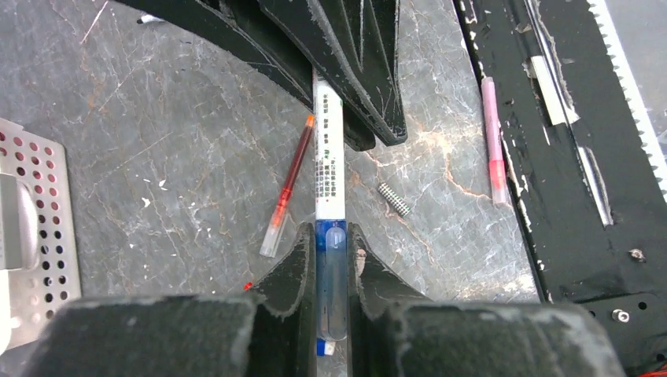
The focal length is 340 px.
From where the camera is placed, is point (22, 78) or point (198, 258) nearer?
point (198, 258)

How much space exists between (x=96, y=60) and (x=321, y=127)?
0.39 metres

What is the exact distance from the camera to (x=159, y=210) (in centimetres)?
34.5

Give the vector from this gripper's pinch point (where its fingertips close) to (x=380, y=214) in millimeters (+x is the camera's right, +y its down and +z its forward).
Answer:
(41, 4, 169)

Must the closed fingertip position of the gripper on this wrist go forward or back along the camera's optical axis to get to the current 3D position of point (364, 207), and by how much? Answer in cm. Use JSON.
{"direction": "forward", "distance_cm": 17.2}

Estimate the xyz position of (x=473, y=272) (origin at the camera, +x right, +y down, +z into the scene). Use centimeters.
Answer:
(11.9, 7.4, 30.1)

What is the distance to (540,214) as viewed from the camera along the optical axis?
301mm

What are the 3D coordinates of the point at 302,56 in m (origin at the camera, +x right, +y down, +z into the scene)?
(-0.014, -0.053, 0.134)

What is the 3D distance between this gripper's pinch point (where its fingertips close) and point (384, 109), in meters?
0.06

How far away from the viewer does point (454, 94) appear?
1.073 feet

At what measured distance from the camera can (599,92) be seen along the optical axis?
308 mm

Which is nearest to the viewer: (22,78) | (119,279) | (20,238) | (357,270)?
(357,270)

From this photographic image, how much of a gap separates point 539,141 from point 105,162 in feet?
1.43

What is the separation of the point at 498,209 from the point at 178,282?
0.31 metres

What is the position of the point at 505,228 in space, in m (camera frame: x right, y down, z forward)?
(0.149, 0.035, 0.304)

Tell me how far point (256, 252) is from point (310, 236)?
0.22m

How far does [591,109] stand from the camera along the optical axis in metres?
0.31

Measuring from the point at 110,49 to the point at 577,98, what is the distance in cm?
48.9

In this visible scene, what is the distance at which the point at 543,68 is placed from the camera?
31.9 cm

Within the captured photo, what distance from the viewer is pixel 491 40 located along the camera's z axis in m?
0.33

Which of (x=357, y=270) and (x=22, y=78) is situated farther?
(x=22, y=78)

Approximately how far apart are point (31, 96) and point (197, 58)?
0.20 metres

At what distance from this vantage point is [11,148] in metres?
0.30

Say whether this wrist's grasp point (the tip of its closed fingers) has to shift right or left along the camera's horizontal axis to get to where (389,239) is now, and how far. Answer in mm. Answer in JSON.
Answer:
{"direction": "right", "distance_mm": 49}

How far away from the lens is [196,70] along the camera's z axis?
0.36 m

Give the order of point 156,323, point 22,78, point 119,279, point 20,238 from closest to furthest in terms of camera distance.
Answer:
point 156,323, point 20,238, point 119,279, point 22,78
